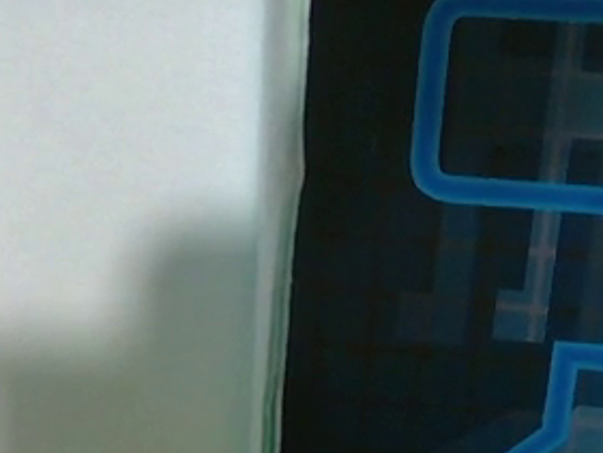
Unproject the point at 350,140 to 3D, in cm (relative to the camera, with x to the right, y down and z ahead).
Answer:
(3.1, -5.5, 54.2)

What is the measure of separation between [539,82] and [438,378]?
20.2cm

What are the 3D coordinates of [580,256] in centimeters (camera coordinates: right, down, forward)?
(17.7, 1.9, 54.7)

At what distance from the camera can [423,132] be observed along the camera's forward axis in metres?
0.54

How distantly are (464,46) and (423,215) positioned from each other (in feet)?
0.36

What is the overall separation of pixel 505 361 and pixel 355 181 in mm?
156

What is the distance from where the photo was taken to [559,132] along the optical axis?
0.53m

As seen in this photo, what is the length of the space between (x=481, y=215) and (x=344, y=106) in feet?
0.37

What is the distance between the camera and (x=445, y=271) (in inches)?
21.82

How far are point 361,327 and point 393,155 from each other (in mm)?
116

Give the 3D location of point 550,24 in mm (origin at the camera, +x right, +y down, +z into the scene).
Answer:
(151, -123, 521)

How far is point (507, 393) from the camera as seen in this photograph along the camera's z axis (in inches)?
22.35

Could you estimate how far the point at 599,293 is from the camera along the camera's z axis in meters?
0.55

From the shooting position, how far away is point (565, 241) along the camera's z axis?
546 mm

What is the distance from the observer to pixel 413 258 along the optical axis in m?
0.55

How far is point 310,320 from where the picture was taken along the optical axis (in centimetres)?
56.7

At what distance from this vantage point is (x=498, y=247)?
54.9 cm
